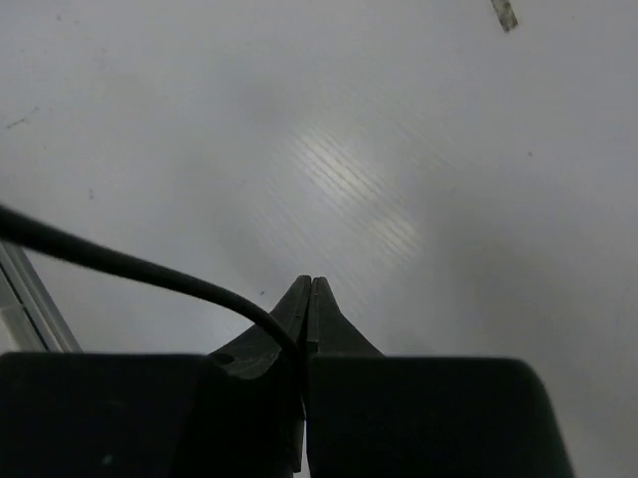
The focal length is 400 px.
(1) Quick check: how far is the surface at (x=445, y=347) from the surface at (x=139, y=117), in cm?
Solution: 29.4 centimeters
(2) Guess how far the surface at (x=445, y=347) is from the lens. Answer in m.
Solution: 0.231 meters
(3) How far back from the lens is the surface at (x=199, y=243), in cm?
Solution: 29.6 centimeters
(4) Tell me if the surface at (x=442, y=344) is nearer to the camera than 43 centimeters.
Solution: Yes
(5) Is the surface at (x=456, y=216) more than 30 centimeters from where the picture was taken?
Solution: No
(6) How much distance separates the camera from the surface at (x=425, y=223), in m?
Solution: 0.245 meters
